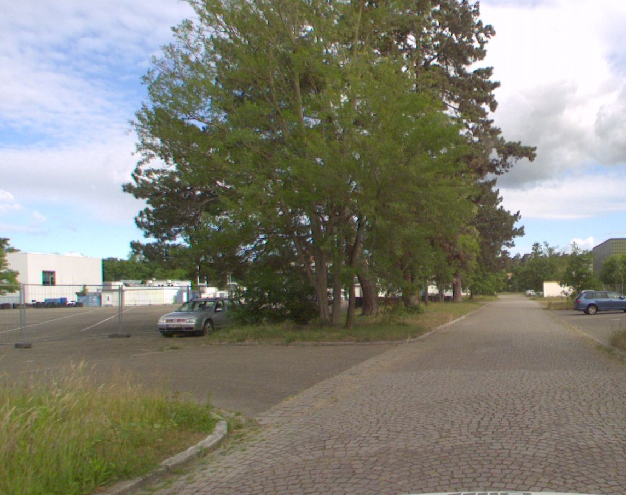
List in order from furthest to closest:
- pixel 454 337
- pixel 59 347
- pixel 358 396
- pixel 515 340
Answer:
pixel 59 347
pixel 454 337
pixel 515 340
pixel 358 396

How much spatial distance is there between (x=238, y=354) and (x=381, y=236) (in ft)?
19.0

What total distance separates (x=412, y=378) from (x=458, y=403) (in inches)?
97.6

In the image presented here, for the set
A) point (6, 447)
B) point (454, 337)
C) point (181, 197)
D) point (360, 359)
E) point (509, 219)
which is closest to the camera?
point (6, 447)

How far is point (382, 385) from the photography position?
8.98 m

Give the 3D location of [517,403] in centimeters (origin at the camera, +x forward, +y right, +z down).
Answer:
(658, 269, 206)

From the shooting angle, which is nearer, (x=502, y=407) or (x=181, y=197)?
(x=502, y=407)

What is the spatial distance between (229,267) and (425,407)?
21.5 m

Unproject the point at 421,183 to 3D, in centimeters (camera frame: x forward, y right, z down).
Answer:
(1637, 332, -198)

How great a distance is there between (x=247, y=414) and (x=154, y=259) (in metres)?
18.4

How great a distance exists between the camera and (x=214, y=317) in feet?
74.6

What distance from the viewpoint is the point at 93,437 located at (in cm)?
551

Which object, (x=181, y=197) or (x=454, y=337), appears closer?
(x=454, y=337)

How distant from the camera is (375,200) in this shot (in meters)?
16.2

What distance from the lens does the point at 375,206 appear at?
49.6 ft

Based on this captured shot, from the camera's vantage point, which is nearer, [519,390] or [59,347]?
[519,390]

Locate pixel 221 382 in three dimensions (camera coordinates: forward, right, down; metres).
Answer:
(10.78, -1.58, 2.50)

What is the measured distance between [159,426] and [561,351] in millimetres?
9935

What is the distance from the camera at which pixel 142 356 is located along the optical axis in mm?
17084

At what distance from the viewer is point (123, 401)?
7.54 m

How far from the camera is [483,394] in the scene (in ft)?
24.1

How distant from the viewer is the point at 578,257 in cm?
4054

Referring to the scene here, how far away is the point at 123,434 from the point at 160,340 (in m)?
16.3
